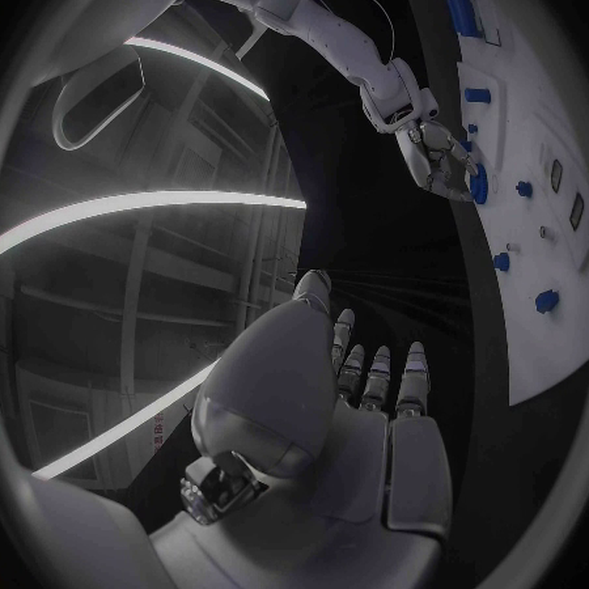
Prompt: Estimate the distance from the camera to the surface at (166, 283). In m, please.
Response: About 1.92 meters.

Prompt: The surface at (200, 335) — depth? In m, please.
Response: About 2.29 meters.

Prompt: nearer the camera? the surface at (308, 119) or the surface at (198, 143)
Response: The surface at (308, 119).

Prompt: How long would a straight line from the surface at (198, 143) to the surface at (144, 178) be? In m, please.
Response: About 0.91 meters.

Prompt: Is the surface at (136, 288) set back farther from the camera than the surface at (148, 355)?
Response: No.

Prompt: Give me the depth of the surface at (144, 178). In m, please.
Response: About 1.49 meters.

Prompt: So how far is the surface at (166, 283) from the surface at (308, 119)? In m, please.
Response: About 2.18 meters.

